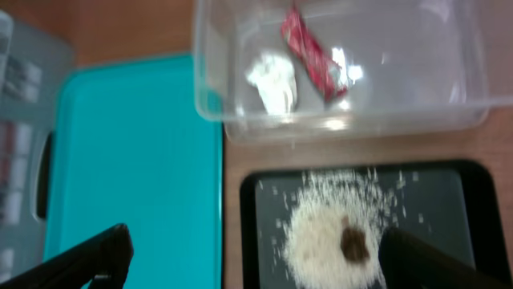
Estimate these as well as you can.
[INFO] forward reach from the gripper tips to the black tray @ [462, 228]: 15.7 cm.
[INFO] the black tray side relative to gripper (left/right): Right.
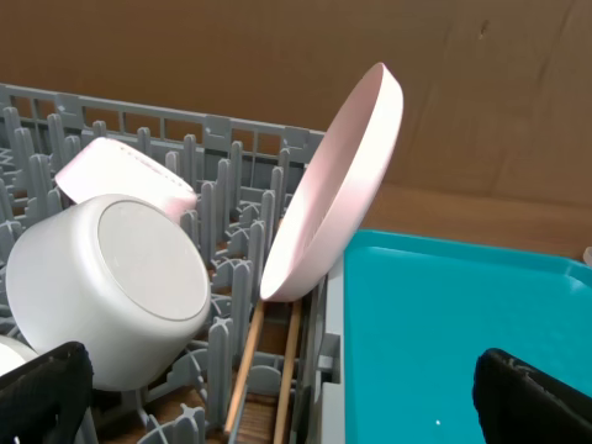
[INFO] forward reach from the gripper tips to the chopstick @ [285, 392]: 11.1 cm.
